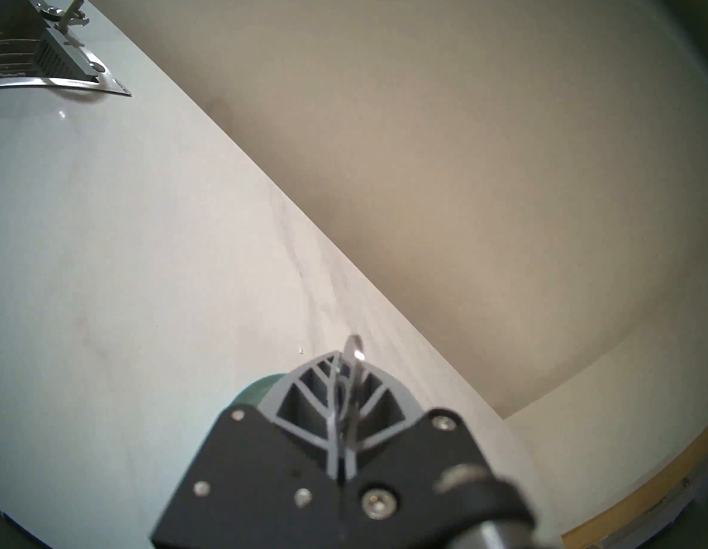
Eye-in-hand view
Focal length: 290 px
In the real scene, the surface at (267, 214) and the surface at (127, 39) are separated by 68.6 cm, point to point.
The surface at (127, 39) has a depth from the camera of 59.6 cm.
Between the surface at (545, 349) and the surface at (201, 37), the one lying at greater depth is the surface at (545, 349).
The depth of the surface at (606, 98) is 72.2 cm.
